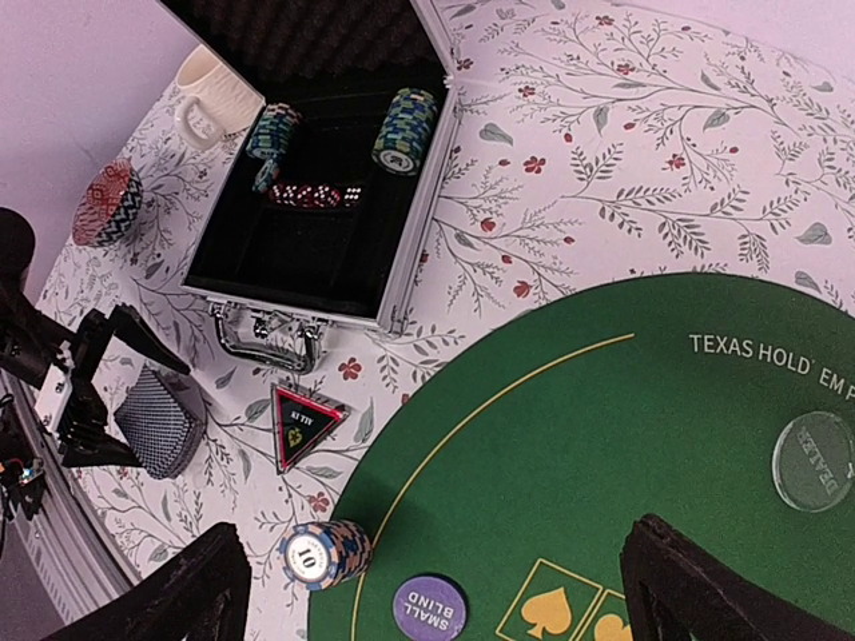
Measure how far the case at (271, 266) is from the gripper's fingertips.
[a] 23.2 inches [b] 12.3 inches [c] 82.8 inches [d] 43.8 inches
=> [b] 12.3 inches
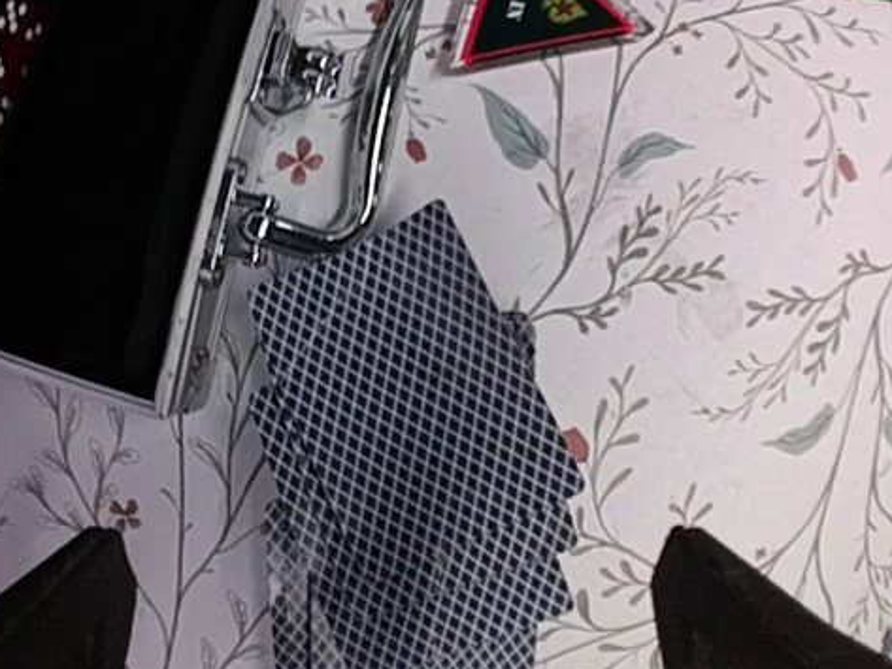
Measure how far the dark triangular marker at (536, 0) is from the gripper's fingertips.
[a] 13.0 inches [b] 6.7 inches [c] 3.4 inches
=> [b] 6.7 inches
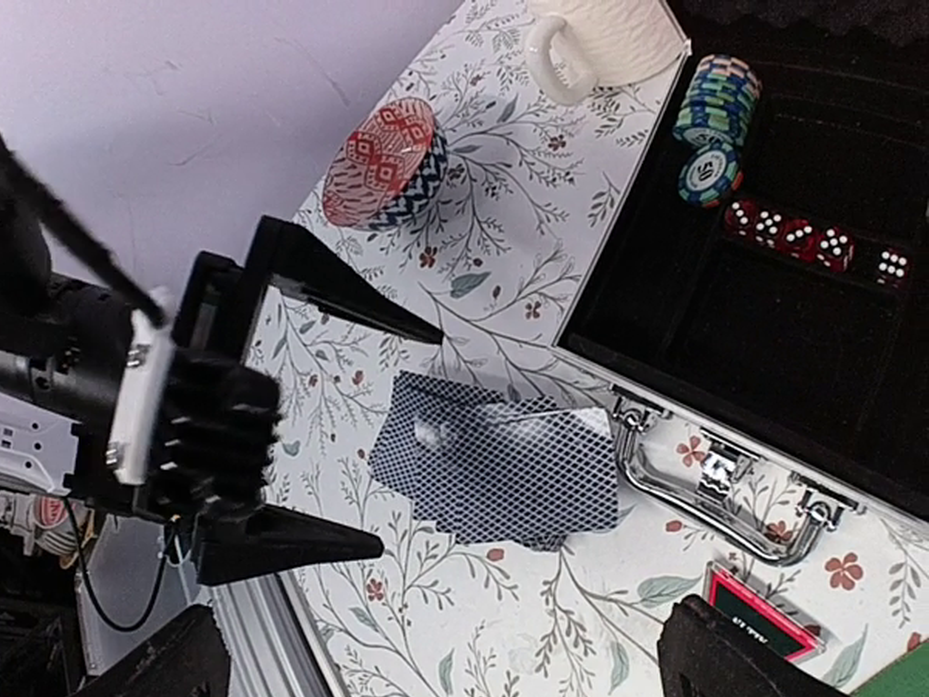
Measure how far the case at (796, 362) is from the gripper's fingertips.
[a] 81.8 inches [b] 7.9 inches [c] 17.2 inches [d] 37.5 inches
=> [b] 7.9 inches
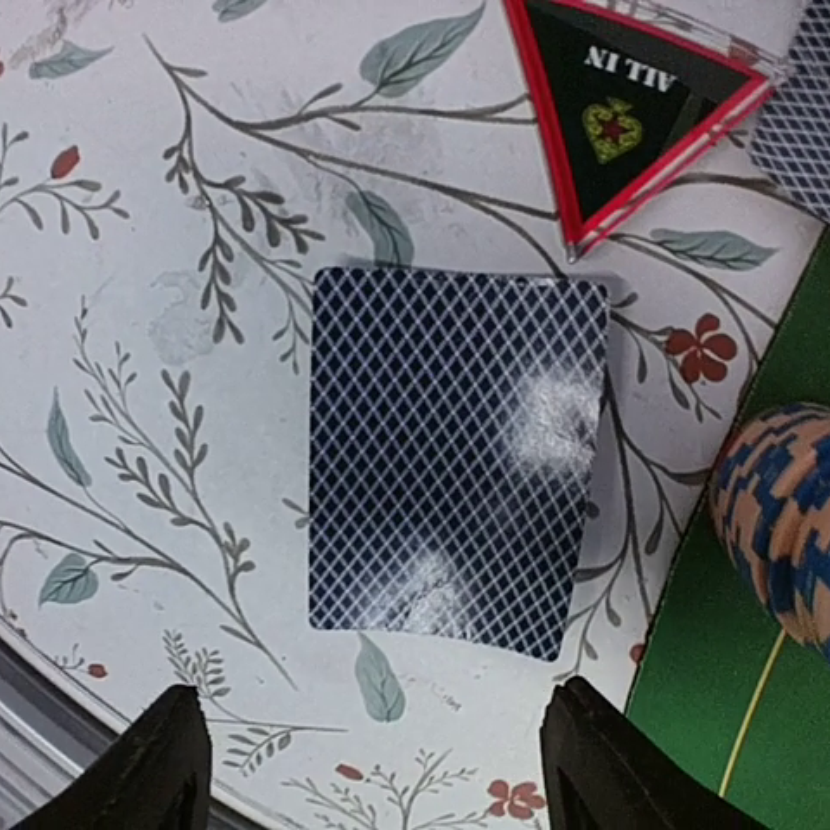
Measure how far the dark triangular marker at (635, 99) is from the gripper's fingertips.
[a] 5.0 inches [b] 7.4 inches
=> [a] 5.0 inches
